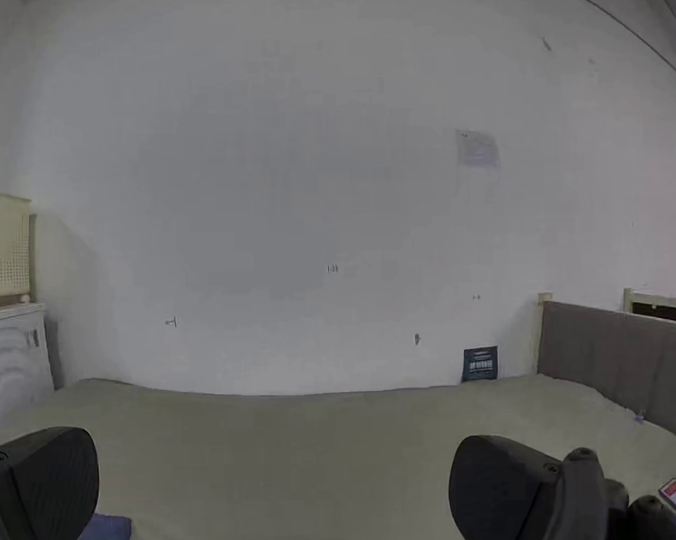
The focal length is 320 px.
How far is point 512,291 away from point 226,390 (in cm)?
127.5

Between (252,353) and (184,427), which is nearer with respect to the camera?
(184,427)

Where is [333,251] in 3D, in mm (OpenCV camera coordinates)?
(-15, -70, 1182)

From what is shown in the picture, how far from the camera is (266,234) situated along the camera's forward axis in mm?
1153

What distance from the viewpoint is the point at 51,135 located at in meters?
1.02

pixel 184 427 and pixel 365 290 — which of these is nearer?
pixel 184 427

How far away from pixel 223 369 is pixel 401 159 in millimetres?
1093

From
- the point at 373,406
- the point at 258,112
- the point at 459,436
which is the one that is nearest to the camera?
the point at 459,436

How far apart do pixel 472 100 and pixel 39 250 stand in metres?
2.15

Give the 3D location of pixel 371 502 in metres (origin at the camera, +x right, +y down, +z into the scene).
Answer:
(0.085, 0.448, 0.507)

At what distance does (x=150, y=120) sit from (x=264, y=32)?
0.65 m

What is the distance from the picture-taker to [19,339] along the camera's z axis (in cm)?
73.8

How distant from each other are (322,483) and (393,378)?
0.68 meters

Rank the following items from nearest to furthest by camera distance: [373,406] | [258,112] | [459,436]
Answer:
1. [459,436]
2. [373,406]
3. [258,112]

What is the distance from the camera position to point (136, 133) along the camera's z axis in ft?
3.56

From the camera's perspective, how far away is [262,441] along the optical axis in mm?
730

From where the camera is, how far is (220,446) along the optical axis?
68.0 cm

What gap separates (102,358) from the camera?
3.476ft

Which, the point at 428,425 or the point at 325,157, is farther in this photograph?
the point at 325,157

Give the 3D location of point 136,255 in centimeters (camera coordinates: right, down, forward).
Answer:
(-80.3, -6.9, 108.9)

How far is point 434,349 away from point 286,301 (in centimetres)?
62.2

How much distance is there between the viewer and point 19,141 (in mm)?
983

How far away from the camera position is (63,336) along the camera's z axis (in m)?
1.03
